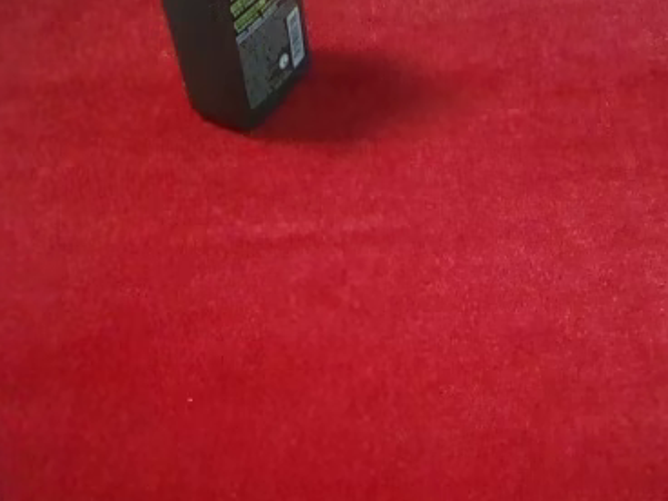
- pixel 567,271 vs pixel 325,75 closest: pixel 567,271
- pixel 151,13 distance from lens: 608 mm
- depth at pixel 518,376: 445 mm
